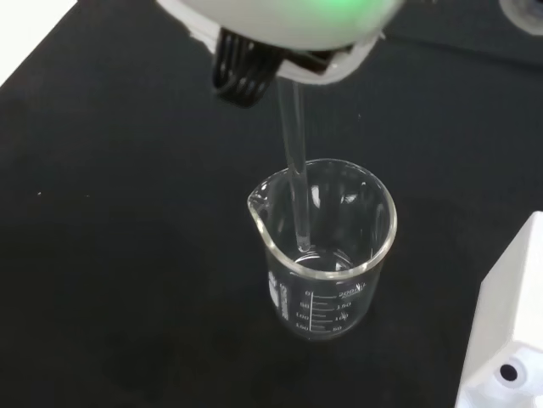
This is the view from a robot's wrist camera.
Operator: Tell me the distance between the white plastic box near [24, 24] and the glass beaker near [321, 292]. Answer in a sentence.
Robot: My estimate is 41.3 cm.
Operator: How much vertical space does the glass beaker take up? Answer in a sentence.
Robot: It's 9.7 cm tall.
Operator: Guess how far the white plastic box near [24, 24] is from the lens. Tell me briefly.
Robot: 49.4 cm from the camera.
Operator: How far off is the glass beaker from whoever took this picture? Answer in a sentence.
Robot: I'd estimate 25.5 cm.
